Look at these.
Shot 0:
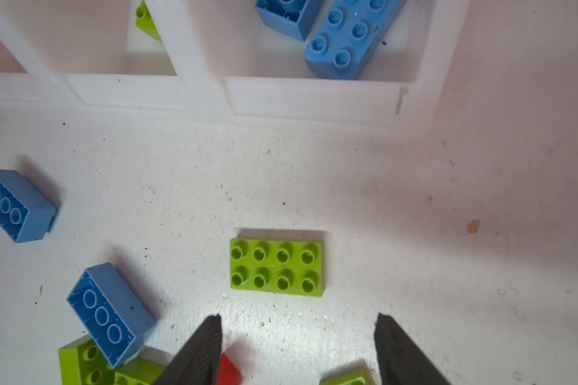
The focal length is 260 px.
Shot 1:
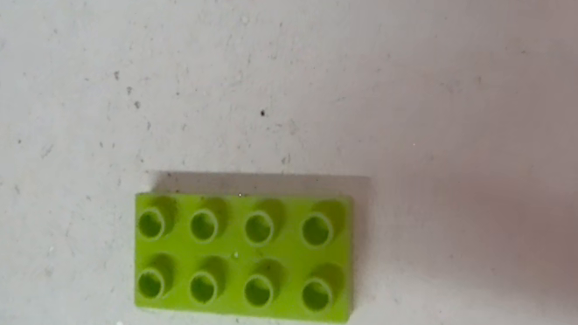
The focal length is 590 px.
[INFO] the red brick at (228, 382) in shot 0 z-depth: 177 millimetres
